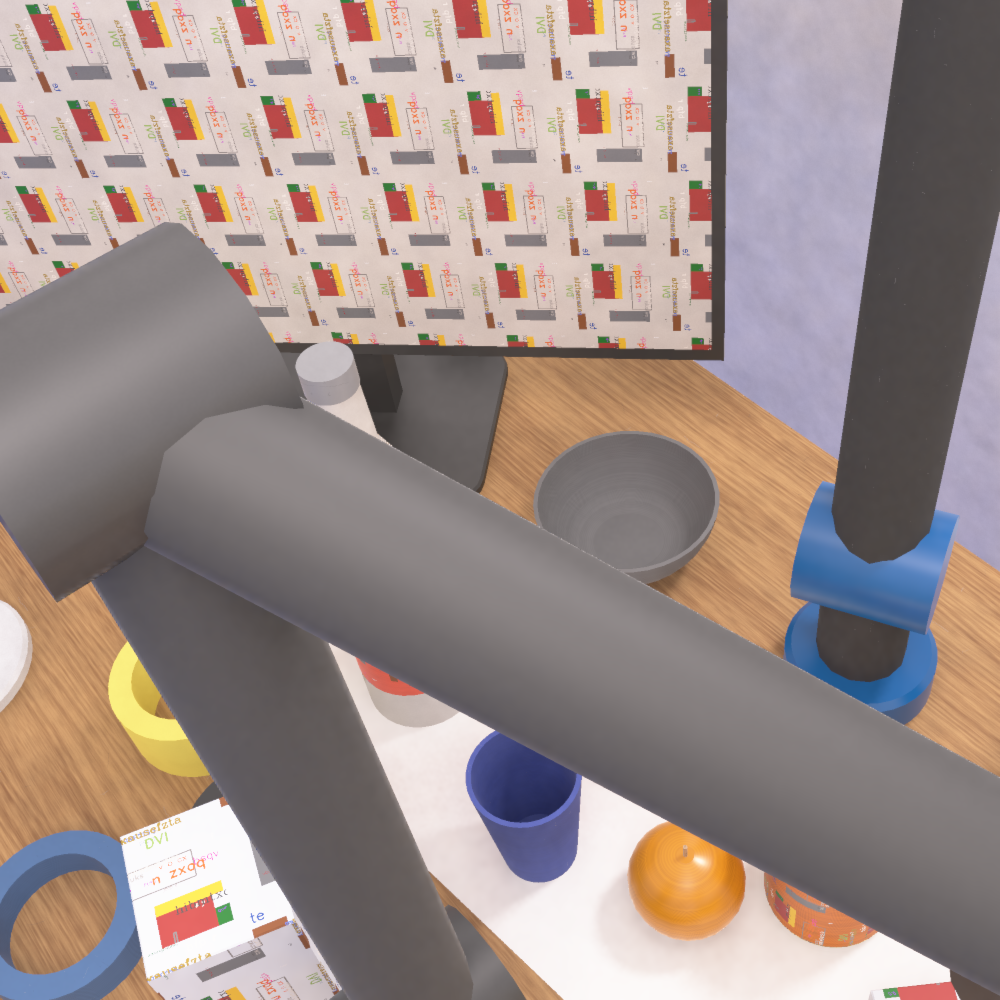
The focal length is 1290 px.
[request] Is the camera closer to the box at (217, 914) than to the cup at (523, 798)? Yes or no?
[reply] yes
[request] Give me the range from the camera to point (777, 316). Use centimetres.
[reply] about 143.4 centimetres
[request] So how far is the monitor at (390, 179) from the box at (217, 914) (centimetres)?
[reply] about 48.4 centimetres
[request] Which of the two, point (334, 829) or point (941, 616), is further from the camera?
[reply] point (941, 616)
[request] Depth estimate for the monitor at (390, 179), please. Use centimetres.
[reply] about 85.6 centimetres
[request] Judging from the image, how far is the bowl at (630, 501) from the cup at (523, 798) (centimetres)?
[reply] about 26.0 centimetres
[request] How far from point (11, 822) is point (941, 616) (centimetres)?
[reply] about 63.6 centimetres
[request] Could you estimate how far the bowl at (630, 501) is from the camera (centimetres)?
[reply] about 96.1 centimetres
